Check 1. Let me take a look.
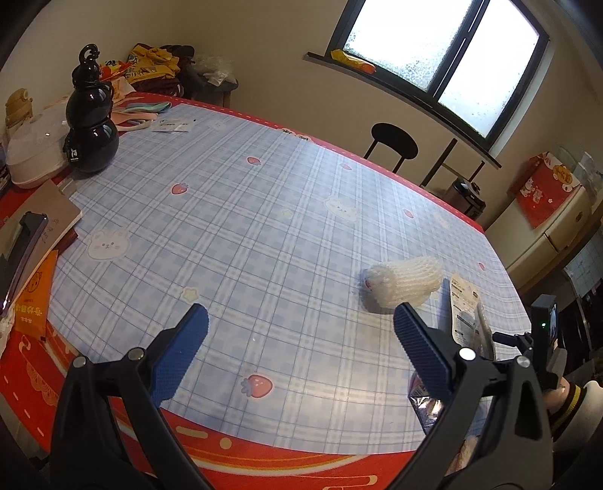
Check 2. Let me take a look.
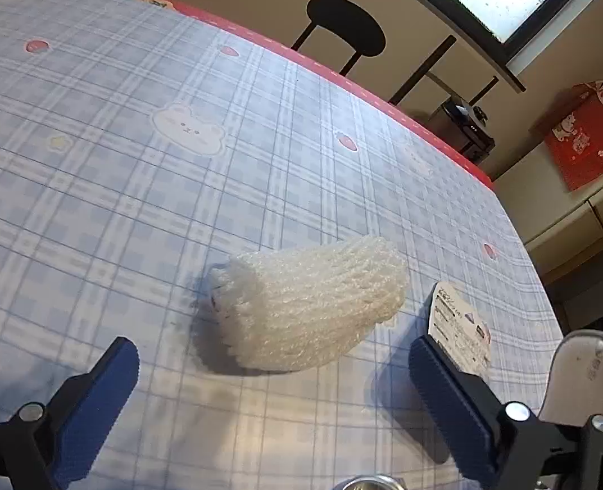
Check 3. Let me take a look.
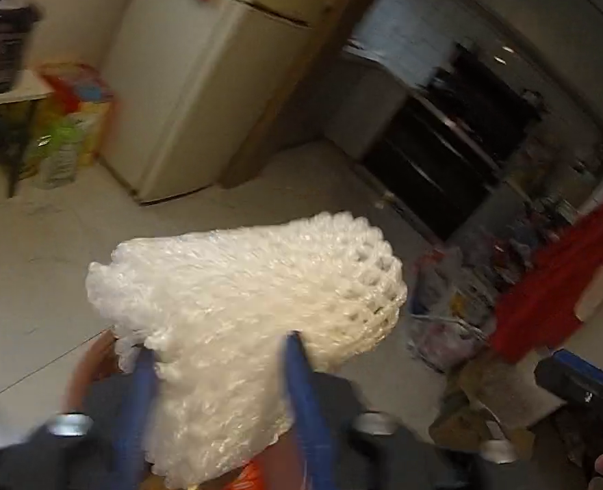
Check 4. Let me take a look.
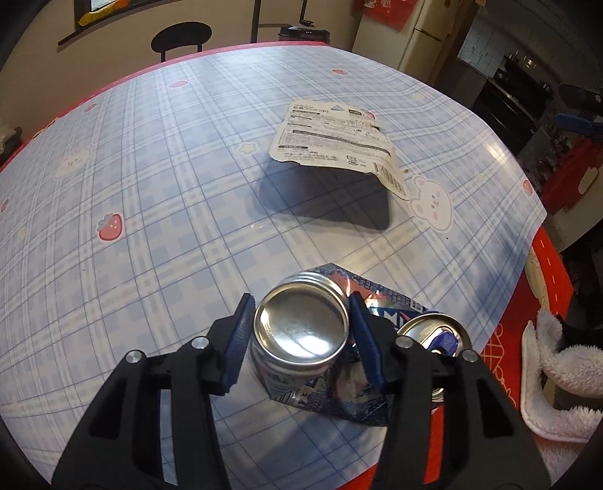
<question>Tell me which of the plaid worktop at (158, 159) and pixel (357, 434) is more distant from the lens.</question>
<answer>the plaid worktop at (158, 159)</answer>
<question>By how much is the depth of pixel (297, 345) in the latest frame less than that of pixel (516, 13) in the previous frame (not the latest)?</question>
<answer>243.3 cm</answer>
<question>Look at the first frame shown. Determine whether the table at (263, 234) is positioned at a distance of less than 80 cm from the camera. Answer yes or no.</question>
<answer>yes</answer>
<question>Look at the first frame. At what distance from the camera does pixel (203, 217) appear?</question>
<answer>30.1 cm</answer>
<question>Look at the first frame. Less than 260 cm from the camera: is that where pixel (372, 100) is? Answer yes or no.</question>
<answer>yes</answer>
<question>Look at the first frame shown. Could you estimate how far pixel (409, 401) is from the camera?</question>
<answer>21.8 cm</answer>
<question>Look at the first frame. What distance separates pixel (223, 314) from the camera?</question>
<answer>22.8 cm</answer>
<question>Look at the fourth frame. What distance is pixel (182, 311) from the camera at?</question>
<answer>11.3 cm</answer>
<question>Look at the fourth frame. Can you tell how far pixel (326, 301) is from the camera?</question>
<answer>10.7 cm</answer>
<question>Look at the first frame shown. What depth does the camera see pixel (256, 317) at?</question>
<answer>24.1 cm</answer>
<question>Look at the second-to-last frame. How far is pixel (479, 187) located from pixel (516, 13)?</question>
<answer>138.7 cm</answer>
